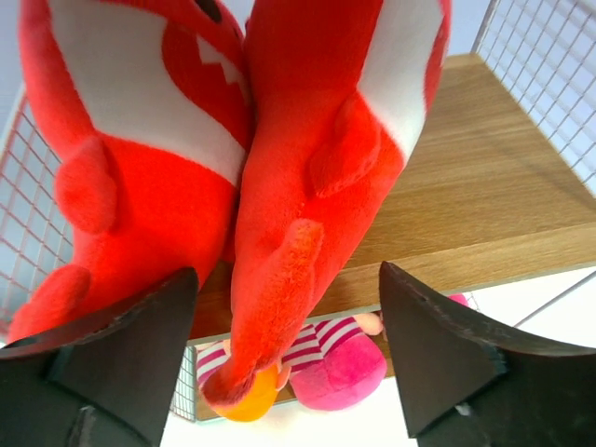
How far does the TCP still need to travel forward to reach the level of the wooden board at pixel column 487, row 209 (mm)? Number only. 59
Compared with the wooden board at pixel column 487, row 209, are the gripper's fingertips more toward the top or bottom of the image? bottom
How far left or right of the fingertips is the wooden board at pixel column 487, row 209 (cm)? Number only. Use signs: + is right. 11.2
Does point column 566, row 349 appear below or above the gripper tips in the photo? below
